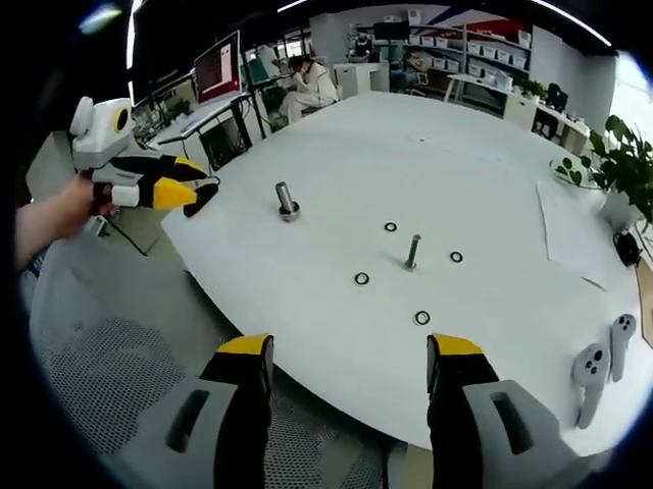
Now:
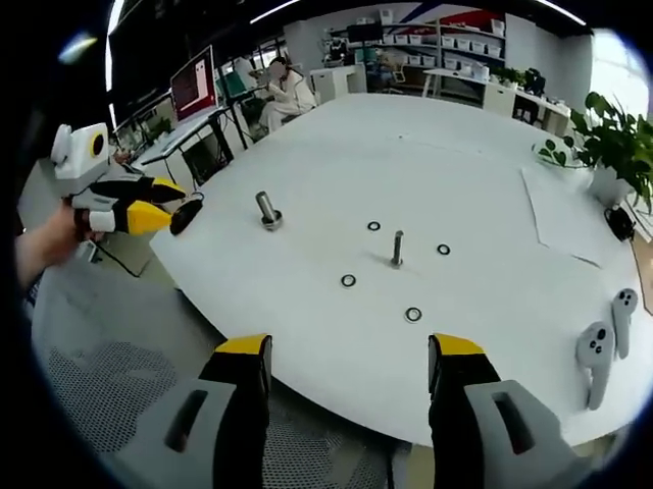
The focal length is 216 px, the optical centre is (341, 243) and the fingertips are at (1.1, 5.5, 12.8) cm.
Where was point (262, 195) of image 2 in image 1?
[282, 185]
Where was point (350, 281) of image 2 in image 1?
[363, 279]
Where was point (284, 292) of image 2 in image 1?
[296, 285]
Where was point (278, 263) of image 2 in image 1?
[292, 254]
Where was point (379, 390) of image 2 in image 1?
[381, 390]
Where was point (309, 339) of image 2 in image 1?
[317, 334]
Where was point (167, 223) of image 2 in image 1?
[186, 203]
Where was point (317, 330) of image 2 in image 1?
[326, 325]
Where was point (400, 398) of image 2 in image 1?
[402, 401]
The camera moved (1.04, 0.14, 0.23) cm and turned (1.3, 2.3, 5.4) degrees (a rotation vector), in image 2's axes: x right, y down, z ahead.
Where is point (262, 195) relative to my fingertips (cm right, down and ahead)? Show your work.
Same point in image 1: (282, 185)
Lens distortion: small
With the camera's turn undone = (282, 185) rotated by (-1.3, -2.3, -5.4) degrees = (268, 196)
Shift in x = 268 - 262 = 6 px, too small to triangulate
Depth by eye ≈ 31.5 cm
Right of the camera ≈ -12.2 cm
Down from the camera ≈ -7.5 cm
From the fingertips = (right, down, depth) - fingertips = (-12.2, -7.5, 31.5) - (1.1, 5.5, 12.8) = (-13.3, -13.0, 18.7) cm
Between the fingers? no
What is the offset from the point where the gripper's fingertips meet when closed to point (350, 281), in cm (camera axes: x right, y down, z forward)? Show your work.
Same point in image 1: (363, 279)
Lens distortion: small
With the camera's turn undone = (363, 279) rotated by (-1.3, -2.3, -5.4) degrees = (358, 282)
Shift in x = 358 - 350 = 8 px, too small to triangulate
Depth by eye ≈ 27.2 cm
Right of the camera = (x - centre x) · depth / focal length = (350 - 341) · 27.2 / 216 = 1.1 cm
Down from the camera = (y - centre y) · depth / focal length = (281 - 243) · 27.2 / 216 = 4.8 cm
From the fingertips = (right, down, depth) - fingertips = (1.1, 4.8, 27.2) - (1.1, 5.5, 12.8) = (0.0, -0.7, 14.4) cm
Between the fingers? no
